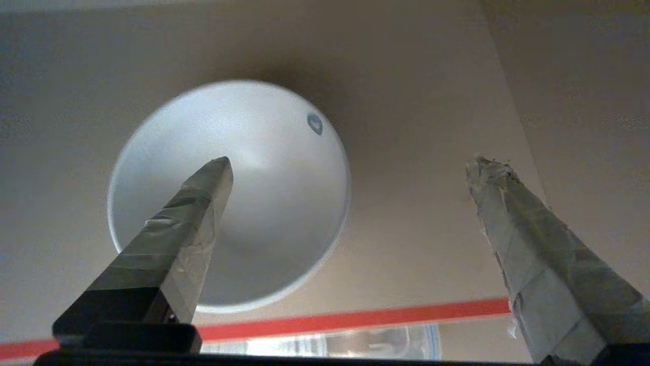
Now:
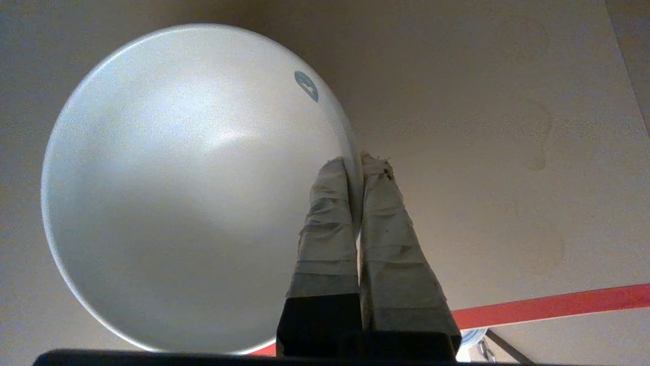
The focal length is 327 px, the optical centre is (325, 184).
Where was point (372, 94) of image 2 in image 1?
[347, 144]
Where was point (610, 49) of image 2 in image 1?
[515, 130]
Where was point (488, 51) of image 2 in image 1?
[433, 123]
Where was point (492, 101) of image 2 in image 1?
[435, 158]
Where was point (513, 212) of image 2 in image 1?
[447, 239]
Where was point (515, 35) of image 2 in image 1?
[452, 115]
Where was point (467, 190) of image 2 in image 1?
[414, 220]
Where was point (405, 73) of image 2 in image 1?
[373, 132]
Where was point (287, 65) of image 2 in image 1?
[289, 111]
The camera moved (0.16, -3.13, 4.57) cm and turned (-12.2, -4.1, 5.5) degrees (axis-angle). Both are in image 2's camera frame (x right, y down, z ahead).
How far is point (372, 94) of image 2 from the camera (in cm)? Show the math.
Match in image 1: (347, 144)
Lens distortion: small
Without the rotation = (347, 144) rotated by (12.2, 4.1, -5.5) degrees = (365, 67)
Disparity in y = 67 - 94 = -27 px
Pixels from centre = 67 - 184 = -117 px
Depth = (focal length × move down - pixels from centre × move ahead) / disparity = (327 × (-3.13) - (-117) × 4.57) / (-27) = (-1023.51 - (-534.69)) / (-27) = -488.82 / (-27) = 18.1 cm
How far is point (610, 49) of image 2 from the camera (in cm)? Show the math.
Match in image 1: (515, 130)
Lens distortion: small
Without the rotation = (515, 130) rotated by (12.2, 4.1, -5.5) degrees = (552, 28)
Disparity in x = 552 - 610 = -58 px
Pixels from centre = 552 - 325 = 227 px
Depth = (focal length × move right - pixels from centre × move ahead) / disparity = (327 × 0.16 - 227 × 4.57) / (-58) = (52.32 - 1037.39) / (-58) = -985.07 / (-58) = 17.0 cm
